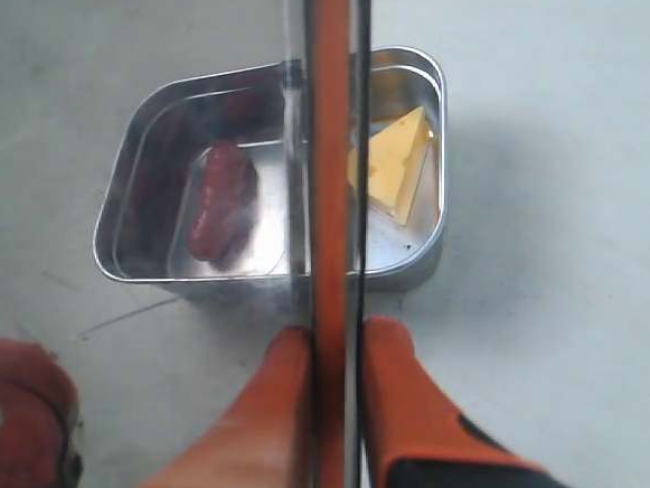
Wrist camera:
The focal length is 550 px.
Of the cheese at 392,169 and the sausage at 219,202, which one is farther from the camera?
the sausage

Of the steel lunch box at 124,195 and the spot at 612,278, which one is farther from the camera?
the steel lunch box at 124,195

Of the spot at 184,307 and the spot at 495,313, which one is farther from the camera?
the spot at 184,307

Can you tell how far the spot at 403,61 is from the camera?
~0.324 m

